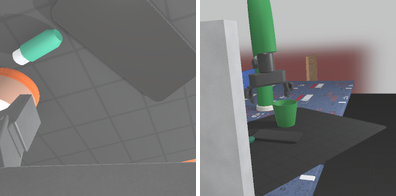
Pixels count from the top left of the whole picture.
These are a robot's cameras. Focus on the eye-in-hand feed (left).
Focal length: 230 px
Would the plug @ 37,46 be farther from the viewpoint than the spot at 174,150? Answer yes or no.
No

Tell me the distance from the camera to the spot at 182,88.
Roughly 10 inches

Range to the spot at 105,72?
Roughly 10 inches

